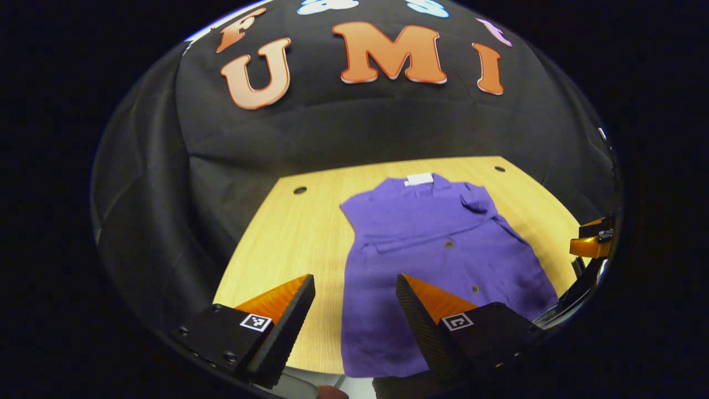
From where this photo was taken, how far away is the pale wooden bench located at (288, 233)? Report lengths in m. 0.479 meters
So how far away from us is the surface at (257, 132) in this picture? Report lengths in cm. 60.4 centimeters
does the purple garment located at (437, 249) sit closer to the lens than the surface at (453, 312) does No
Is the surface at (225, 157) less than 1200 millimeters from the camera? Yes
